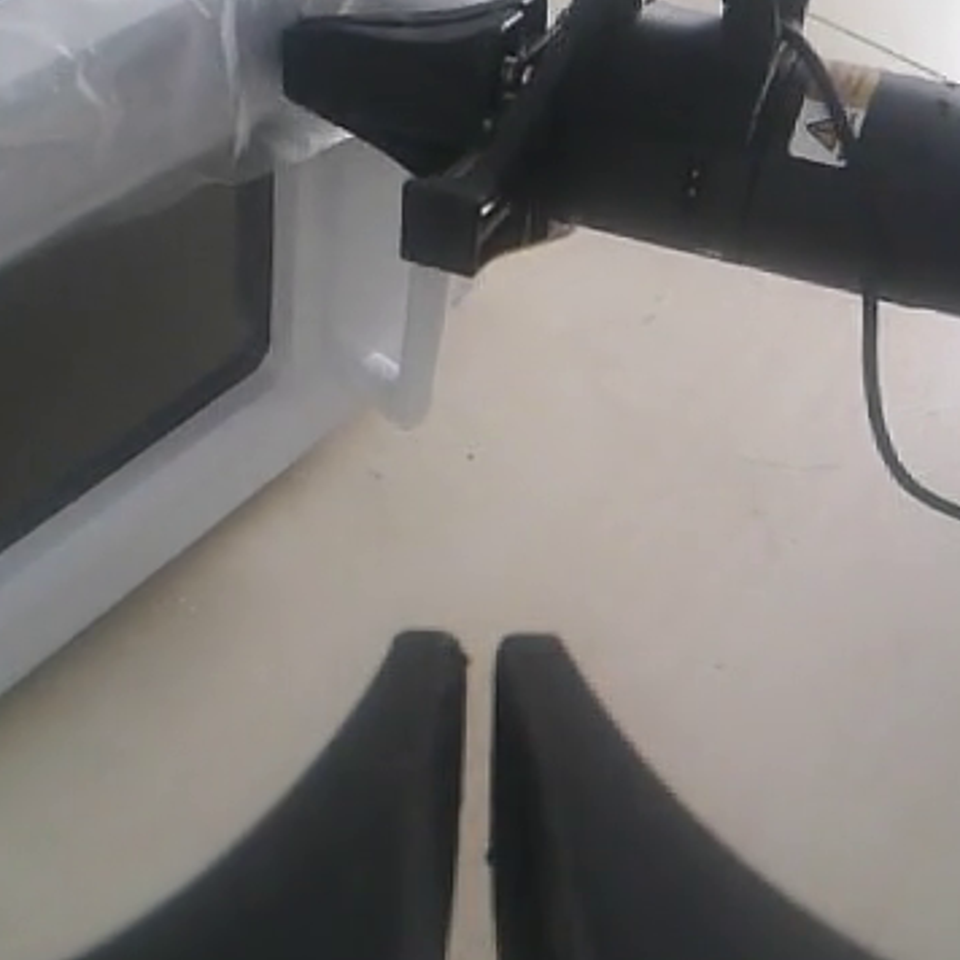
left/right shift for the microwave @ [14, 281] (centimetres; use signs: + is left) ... 12.4
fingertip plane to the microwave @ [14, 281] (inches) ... 9.0
